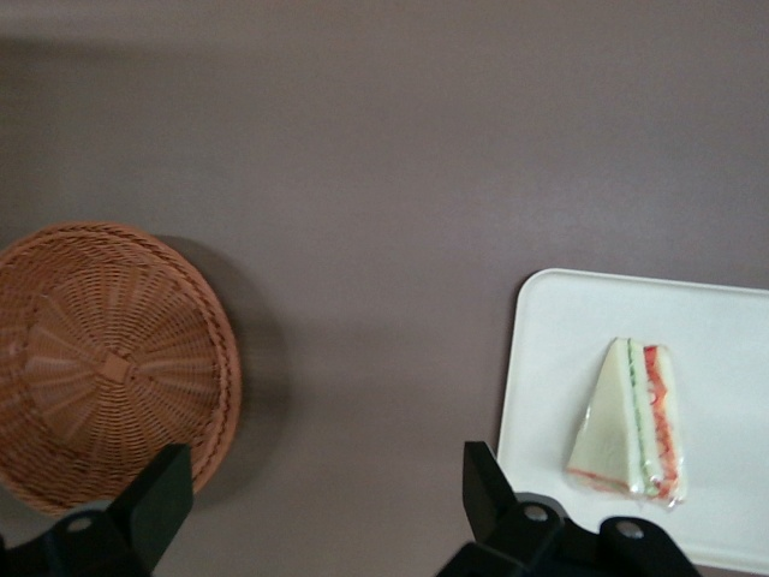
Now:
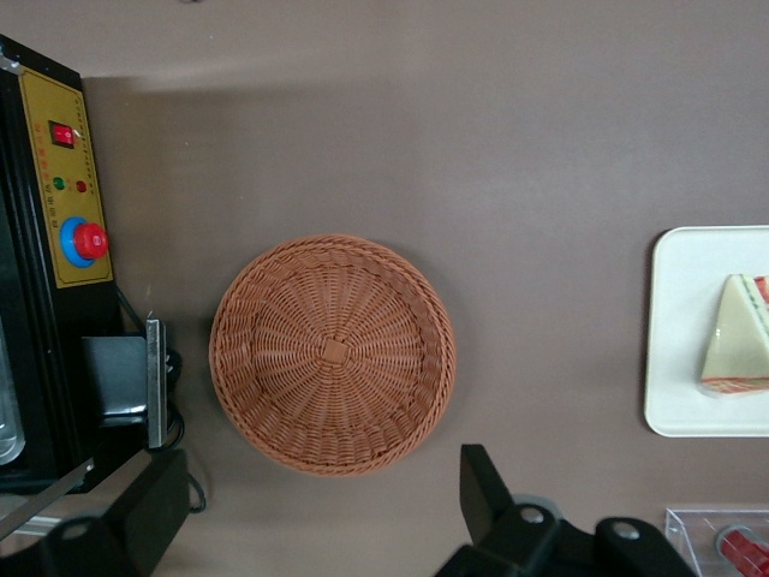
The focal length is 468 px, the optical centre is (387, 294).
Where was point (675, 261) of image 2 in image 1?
[547, 311]
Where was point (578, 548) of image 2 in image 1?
on the gripper
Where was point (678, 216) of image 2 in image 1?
[555, 255]
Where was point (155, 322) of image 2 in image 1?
out of view
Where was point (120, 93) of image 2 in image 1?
out of view
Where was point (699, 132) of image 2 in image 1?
[589, 153]
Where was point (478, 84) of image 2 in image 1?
[323, 65]
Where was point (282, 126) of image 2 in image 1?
[92, 90]
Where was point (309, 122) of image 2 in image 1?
[122, 88]
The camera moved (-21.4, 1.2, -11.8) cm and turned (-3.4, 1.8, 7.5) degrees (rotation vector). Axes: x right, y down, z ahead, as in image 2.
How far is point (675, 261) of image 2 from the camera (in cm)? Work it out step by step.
In image 1: (547, 311)
Lens distortion: small
Corrected for the turn = (547, 311) rotated by (3.4, -1.8, -7.5) degrees = (530, 263)
Shift in x = 530 - 675 = -145 px
Pixels from centre = 530 - 387 = 143 px
Depth = (focal length * move right - pixels from centre * move ahead) / shift = (468 * (-21.4) - 143 * (-11.8)) / (-145) = (-10015.2 - (-1687.4)) / (-145) = -8327.8 / (-145) = 57.4 cm
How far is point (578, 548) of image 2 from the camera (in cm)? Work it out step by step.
In image 1: it moves with the camera, so can't triangulate
Depth by eye: about 10.0 cm
